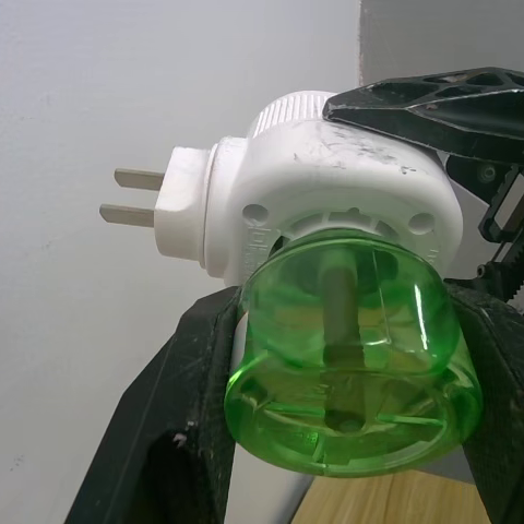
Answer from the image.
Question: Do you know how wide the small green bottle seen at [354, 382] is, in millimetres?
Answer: Looks like 39 mm.

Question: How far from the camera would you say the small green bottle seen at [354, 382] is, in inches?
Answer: I'd say 2.6 in.

